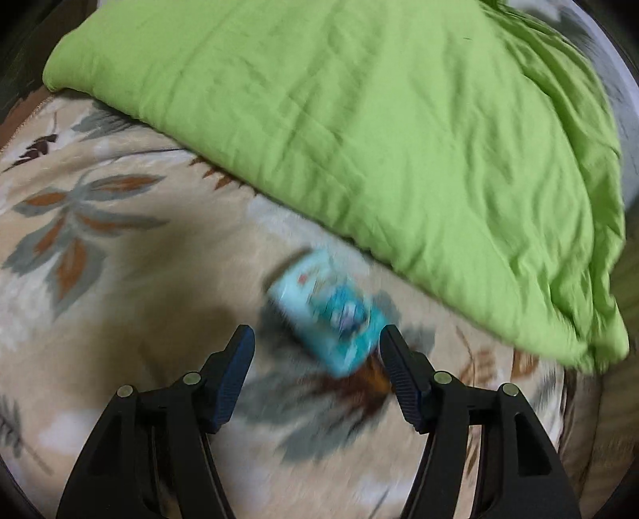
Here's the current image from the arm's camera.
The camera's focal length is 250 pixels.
the leaf-patterned blanket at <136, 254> depth from viewpoint: 132 millimetres
est. length of the light blue tissue packet: 79 millimetres
required jaw opening for the light blue tissue packet: 53 millimetres
measured distance the leaf-patterned blanket at <136, 254> to the green duvet at <449, 135>: 269 millimetres
